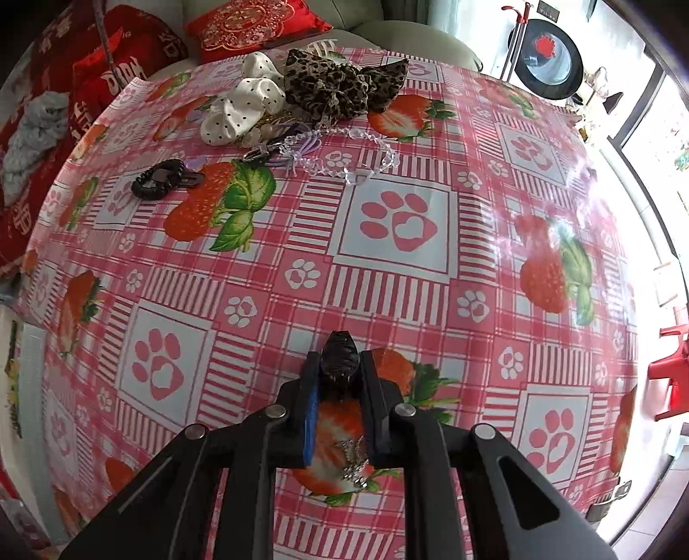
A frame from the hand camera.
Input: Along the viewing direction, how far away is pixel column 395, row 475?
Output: 11.0 cm
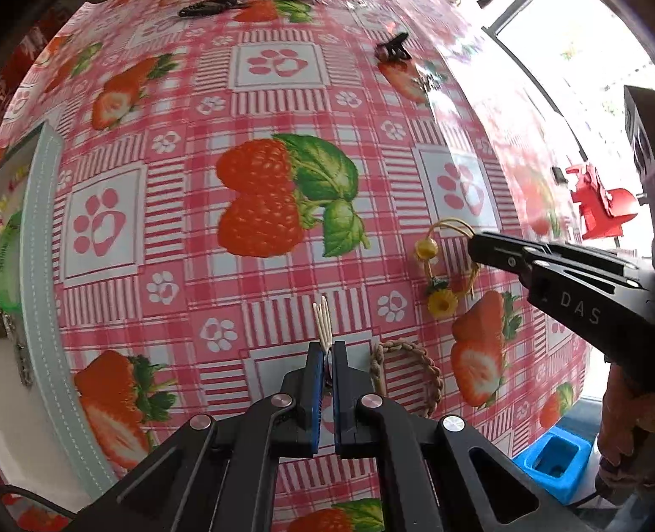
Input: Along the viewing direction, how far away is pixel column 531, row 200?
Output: 19.9 cm
